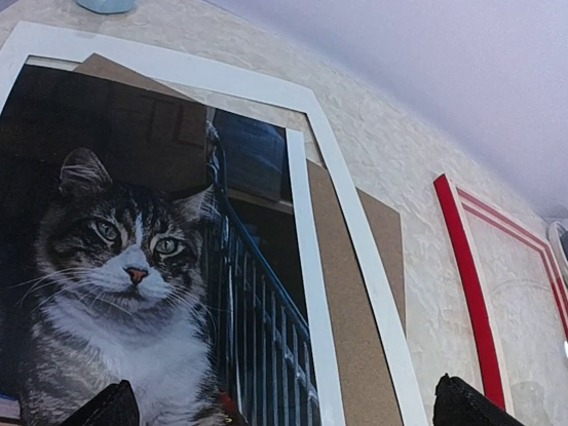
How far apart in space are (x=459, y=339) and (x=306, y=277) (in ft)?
0.557

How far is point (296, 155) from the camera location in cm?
29.3

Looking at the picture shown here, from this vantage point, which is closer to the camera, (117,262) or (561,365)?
(117,262)

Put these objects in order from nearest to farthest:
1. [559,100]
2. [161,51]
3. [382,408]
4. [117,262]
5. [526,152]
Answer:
1. [117,262]
2. [382,408]
3. [161,51]
4. [559,100]
5. [526,152]

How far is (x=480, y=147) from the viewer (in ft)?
1.872

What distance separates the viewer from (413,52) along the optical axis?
1.494 feet

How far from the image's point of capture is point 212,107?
275 millimetres

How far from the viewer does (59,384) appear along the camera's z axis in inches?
4.94

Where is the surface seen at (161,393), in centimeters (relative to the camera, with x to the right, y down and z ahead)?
(-5.7, 8.4, 14.8)

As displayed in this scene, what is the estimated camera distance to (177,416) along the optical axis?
0.478ft

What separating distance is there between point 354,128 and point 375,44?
16.5 centimetres

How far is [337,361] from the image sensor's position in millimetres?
207

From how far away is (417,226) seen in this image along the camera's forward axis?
342mm

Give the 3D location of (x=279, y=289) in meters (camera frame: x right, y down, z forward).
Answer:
(-0.002, 0.046, 0.215)

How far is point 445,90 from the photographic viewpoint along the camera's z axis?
1.629 ft

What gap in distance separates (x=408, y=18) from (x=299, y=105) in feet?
0.747

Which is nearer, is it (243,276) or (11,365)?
(11,365)

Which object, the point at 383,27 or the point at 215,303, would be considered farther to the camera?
the point at 383,27

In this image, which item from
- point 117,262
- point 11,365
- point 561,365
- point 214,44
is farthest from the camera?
point 561,365

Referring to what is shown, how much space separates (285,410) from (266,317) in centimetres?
5.4

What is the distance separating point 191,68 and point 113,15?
10.4cm

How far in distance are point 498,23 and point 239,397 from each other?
0.536 m

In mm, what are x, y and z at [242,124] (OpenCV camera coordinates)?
(-32, -70, 281)
